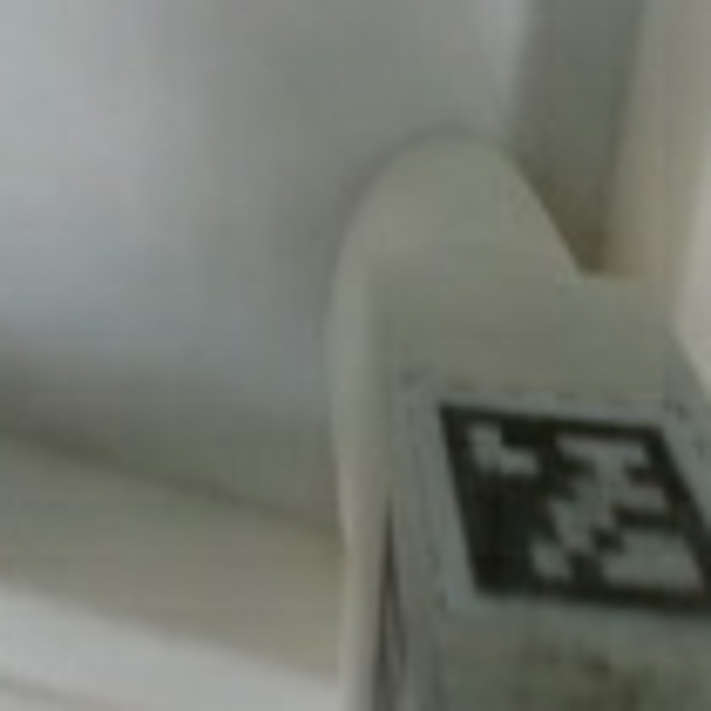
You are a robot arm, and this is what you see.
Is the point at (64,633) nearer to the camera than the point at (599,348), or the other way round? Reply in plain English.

the point at (599,348)

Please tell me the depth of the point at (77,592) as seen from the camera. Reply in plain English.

I'd say 4.9 in.

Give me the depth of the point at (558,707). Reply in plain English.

Estimated at 2.8 in.

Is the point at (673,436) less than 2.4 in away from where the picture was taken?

no

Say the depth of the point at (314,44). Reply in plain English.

The camera is 5.4 in from the point at (314,44).

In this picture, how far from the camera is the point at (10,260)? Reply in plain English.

I'd estimate 5.5 in.

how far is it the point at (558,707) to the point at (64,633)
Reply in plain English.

2.8 in

